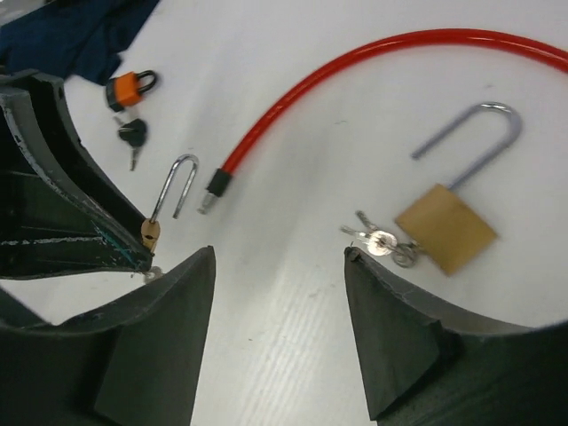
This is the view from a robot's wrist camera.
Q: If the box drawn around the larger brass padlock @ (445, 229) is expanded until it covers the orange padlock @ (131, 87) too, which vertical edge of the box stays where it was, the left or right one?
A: Right.
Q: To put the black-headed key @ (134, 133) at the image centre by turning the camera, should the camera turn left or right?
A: Left.
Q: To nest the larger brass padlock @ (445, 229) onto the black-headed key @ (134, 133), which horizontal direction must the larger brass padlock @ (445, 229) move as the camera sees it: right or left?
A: Left.
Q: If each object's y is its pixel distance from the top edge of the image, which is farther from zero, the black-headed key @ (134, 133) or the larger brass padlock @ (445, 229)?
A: The larger brass padlock.
